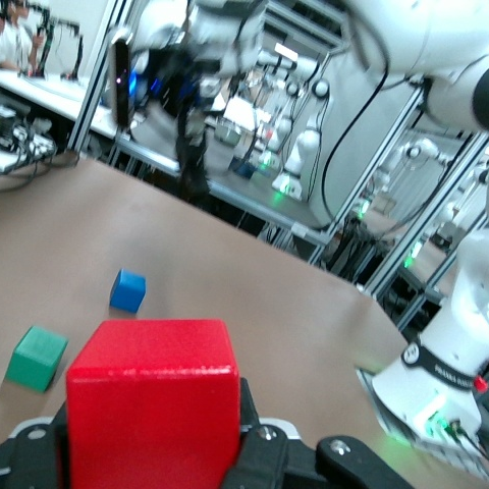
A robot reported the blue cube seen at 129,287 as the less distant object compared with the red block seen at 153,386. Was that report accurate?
no
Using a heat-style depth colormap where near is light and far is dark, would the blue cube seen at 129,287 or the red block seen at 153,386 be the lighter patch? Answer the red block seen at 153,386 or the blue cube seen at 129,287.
the red block
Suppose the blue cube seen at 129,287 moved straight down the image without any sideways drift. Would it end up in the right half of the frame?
no
